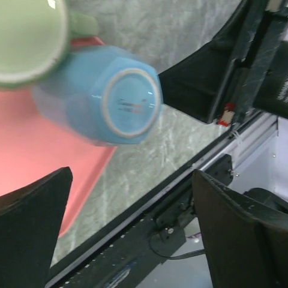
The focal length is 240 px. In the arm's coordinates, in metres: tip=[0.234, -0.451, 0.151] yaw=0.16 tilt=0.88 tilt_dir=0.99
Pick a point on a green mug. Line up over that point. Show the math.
Green mug: pixel (3, 36)
Where the gripper would land: (57, 135)
Error right in the picture ≈ -0.054 m
Error up in the picture ≈ 0.080 m
Picture right, in the arm's axes = (cos(yaw), sin(yaw)) = (cos(0.16), sin(0.16)) = (0.987, 0.159)
Picture up, in the arm's axes = (-sin(yaw), cos(yaw)) = (-0.159, 0.987)
Move = error right * picture right + error up * picture up = -0.054 * (0.987, 0.159) + 0.080 * (-0.159, 0.987) = (-0.066, 0.070) m
Target = tip + move = (0.234, -0.451) + (-0.066, 0.070) = (0.168, -0.381) m
Length of the move = sqrt((-0.066)^2 + 0.070^2) = 0.096 m
Lined up before the move (within 0.02 m)? 0.096 >= 0.02, so no
